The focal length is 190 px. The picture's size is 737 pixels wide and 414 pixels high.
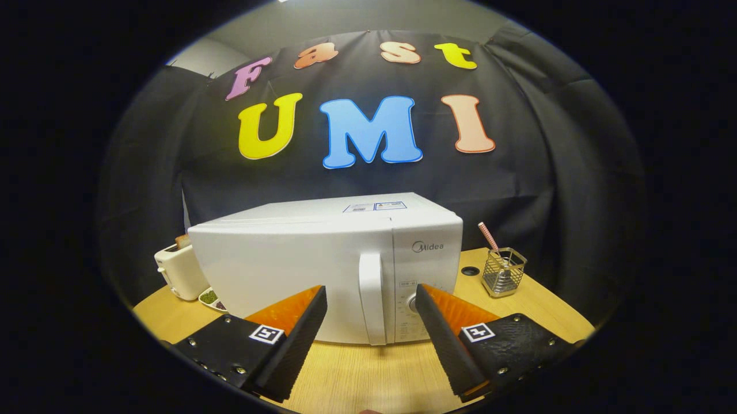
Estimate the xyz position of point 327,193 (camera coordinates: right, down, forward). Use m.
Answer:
(-0.155, -0.081, 0.622)

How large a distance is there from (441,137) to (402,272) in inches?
22.72

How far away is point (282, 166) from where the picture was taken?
60.7cm

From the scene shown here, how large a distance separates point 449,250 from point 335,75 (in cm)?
82.1

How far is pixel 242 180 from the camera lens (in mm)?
610

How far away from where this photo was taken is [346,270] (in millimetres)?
181

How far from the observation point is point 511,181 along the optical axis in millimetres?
525

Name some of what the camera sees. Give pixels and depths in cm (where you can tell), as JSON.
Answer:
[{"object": "wooden counter", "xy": [369, 373]}, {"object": "white microwave", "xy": [299, 261], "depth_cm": 18.0}, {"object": "toaster", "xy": [180, 270]}, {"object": "wire holder", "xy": [503, 271]}]

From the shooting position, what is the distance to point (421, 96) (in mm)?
559

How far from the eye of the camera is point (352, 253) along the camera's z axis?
0.176 meters

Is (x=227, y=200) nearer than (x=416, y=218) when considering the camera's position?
No

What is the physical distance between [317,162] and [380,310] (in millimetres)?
577

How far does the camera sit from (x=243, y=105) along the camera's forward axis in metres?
0.560

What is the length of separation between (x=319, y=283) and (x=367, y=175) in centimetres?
48.8

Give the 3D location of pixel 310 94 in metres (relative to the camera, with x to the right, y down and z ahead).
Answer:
(-0.251, -0.545, 0.566)

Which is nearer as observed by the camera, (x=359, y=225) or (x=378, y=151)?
(x=359, y=225)

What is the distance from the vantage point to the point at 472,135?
553mm
